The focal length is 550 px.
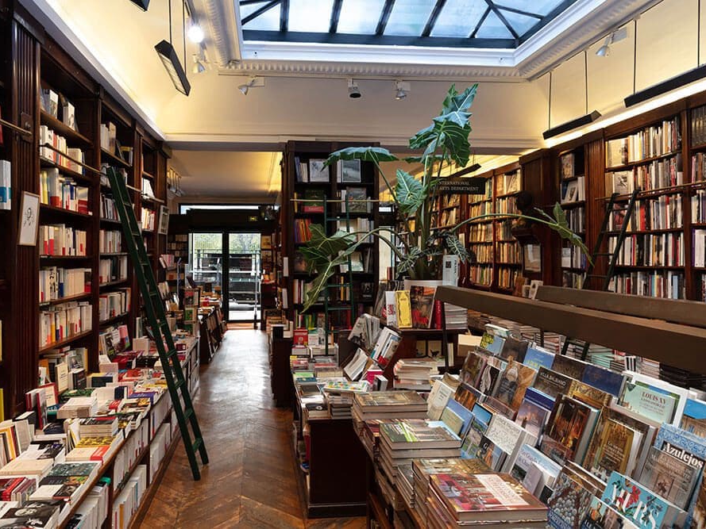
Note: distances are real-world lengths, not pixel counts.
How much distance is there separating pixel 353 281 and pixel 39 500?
14.6 ft

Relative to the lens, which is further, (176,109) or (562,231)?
(176,109)

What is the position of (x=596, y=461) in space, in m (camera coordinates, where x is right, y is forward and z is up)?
(0.59, 1.31, -0.48)

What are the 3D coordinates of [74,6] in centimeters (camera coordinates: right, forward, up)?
(-172, 345, 160)

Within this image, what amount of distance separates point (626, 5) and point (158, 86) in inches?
165

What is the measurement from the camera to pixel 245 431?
5.05 metres

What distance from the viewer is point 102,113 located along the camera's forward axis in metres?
4.72

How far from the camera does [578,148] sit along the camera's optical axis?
19.7ft

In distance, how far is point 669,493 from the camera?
1102mm

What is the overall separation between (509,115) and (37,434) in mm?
5584

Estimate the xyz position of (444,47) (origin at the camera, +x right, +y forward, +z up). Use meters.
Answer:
(0.93, 5.55, 2.21)

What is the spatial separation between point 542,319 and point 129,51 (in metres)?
4.21

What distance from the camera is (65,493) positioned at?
2.16 m

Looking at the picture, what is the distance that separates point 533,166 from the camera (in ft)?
22.0

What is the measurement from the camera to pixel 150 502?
3.58 m

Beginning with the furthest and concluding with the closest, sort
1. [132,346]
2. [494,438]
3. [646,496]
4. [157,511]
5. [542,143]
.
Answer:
[542,143]
[132,346]
[157,511]
[494,438]
[646,496]

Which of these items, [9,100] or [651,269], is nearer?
[9,100]

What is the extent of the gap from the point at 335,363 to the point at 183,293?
5.25m

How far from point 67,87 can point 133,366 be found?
7.35ft

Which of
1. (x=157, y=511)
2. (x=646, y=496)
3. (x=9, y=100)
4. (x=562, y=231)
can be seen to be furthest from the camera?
(x=562, y=231)

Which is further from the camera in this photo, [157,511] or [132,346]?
[132,346]

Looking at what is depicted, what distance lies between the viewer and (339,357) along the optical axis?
174 inches

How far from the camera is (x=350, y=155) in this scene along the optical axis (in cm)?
433
